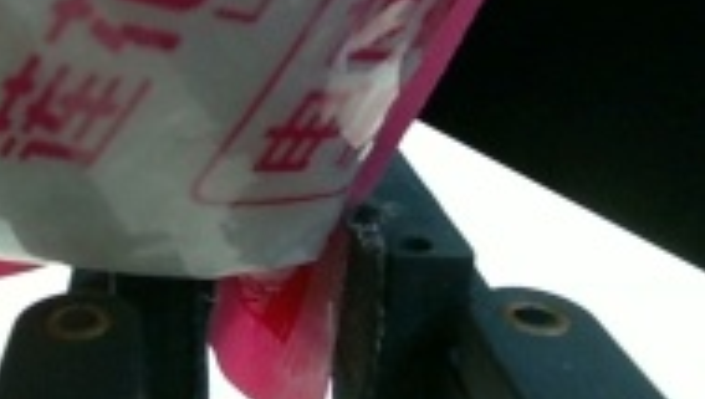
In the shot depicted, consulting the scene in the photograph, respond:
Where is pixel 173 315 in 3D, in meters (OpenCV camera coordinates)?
(-0.018, 0.011, 0.079)

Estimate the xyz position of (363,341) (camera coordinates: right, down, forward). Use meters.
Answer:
(0.001, 0.014, 0.084)

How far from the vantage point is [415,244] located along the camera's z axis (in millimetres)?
81

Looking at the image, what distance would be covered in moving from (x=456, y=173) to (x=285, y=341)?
10.05 inches

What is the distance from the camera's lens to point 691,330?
30.0 centimetres

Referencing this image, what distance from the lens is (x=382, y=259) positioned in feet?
0.257

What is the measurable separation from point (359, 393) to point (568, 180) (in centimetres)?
29.2

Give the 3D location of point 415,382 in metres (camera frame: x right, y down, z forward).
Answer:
(0.006, 0.018, 0.084)

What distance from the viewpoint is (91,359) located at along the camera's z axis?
6.5 centimetres

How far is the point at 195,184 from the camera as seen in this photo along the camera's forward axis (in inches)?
2.50

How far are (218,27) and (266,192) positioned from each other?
0.019 metres

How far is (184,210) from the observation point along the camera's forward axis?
0.066 m

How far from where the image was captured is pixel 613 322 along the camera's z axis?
28.7cm

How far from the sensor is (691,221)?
34.9cm

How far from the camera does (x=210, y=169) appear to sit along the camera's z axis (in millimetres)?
63

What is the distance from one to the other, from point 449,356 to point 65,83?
4.8 cm
